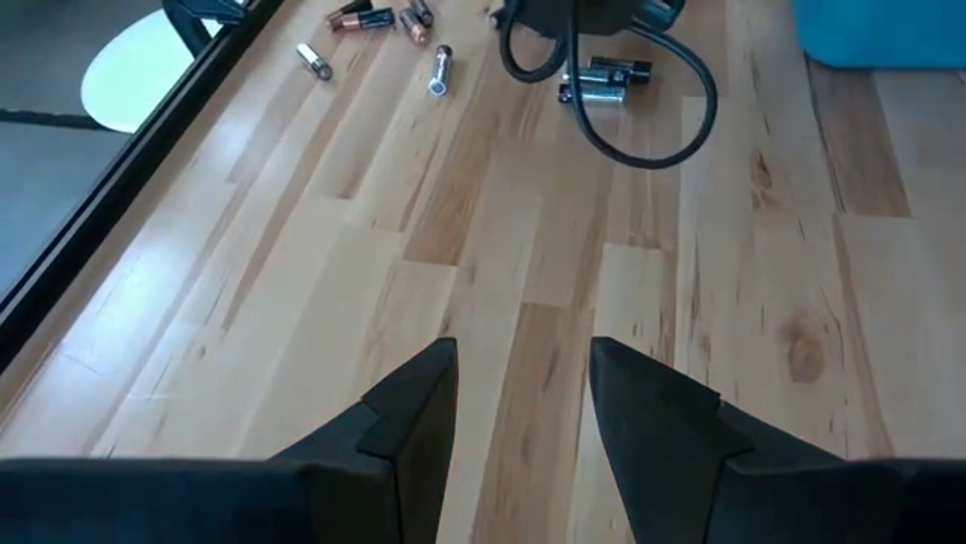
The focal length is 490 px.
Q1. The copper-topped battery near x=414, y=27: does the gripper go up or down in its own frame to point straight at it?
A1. Up

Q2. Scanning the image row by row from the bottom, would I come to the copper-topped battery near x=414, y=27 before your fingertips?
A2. No

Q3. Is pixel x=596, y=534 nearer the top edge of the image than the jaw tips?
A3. No

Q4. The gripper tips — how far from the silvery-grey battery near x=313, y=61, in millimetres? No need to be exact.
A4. Roughly 426 mm

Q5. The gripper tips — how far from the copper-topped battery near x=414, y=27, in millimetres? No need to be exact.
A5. Roughly 431 mm

